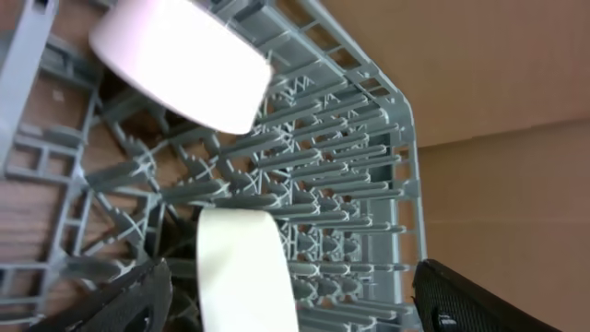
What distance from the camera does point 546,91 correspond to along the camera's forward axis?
496 mm

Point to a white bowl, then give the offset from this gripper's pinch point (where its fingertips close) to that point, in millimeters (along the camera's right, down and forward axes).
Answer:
(180,65), offset (-63, -91, 73)

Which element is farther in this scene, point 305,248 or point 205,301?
point 305,248

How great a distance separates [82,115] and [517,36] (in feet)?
1.62

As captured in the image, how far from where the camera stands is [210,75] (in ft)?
0.59

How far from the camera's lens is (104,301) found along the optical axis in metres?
0.06

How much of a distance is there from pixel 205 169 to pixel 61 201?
0.10 metres

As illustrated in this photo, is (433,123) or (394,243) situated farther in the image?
(433,123)

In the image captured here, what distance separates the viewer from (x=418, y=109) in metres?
0.57

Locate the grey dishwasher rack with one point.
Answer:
[350,138]

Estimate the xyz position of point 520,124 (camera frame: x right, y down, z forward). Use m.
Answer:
(0.463, -0.080, 0.600)

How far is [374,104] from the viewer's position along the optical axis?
20.30 inches

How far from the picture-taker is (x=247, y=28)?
0.33m

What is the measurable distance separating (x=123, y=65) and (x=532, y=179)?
27.28 inches

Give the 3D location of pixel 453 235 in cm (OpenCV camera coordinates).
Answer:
(34.1, 15.0, 62.9)

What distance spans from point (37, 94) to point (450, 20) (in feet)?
1.40

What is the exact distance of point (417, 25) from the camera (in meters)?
0.38

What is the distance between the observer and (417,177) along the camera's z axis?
0.48 metres

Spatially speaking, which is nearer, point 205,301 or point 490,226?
point 205,301
